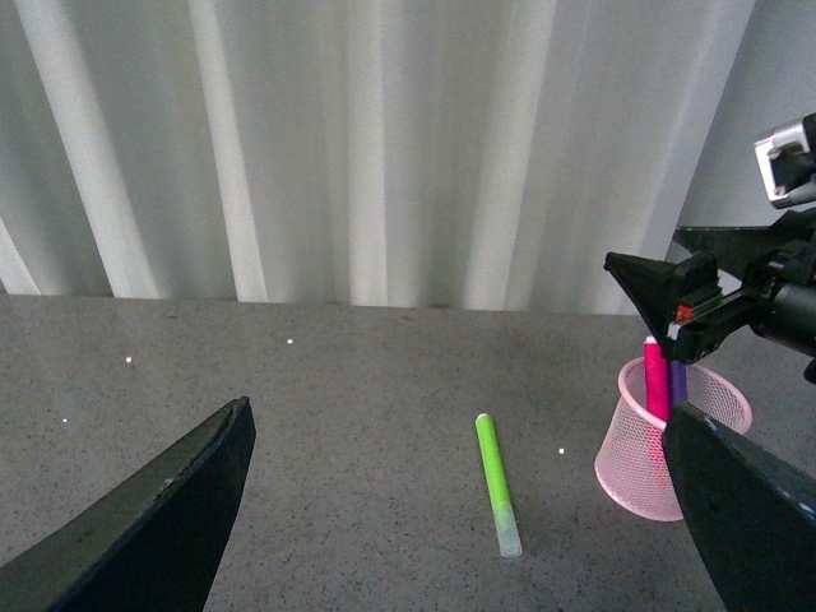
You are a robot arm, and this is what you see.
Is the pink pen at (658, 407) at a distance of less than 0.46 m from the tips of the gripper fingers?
yes
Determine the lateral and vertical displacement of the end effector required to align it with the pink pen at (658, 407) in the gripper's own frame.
right 0.167 m and down 0.165 m
